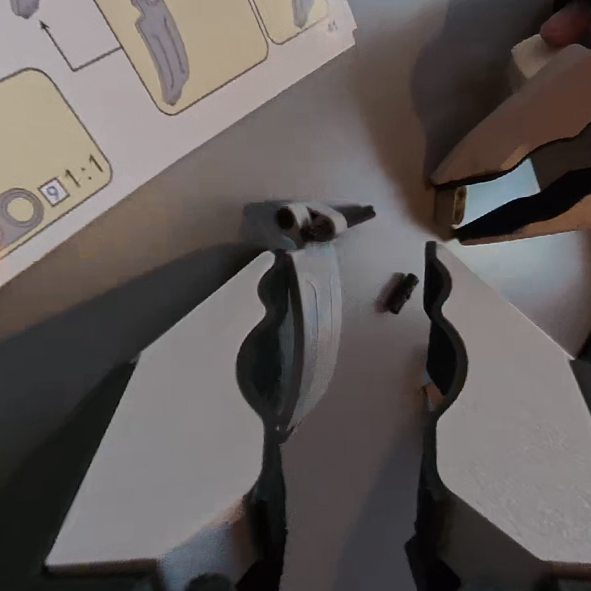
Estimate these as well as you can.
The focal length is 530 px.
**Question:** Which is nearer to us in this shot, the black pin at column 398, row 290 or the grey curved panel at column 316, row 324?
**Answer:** the grey curved panel

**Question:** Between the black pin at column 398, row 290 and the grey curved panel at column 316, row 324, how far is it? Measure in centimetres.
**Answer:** approx. 6 cm

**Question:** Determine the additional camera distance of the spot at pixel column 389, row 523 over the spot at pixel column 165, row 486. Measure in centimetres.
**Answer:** approx. 14 cm

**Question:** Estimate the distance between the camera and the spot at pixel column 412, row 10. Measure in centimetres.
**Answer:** approx. 17 cm

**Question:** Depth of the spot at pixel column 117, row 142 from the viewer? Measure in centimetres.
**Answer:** approx. 12 cm

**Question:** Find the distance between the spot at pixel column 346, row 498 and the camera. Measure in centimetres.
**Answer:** approx. 20 cm

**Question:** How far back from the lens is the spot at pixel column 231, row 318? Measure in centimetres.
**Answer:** approx. 11 cm

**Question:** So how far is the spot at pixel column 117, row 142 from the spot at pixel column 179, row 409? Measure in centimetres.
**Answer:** approx. 6 cm

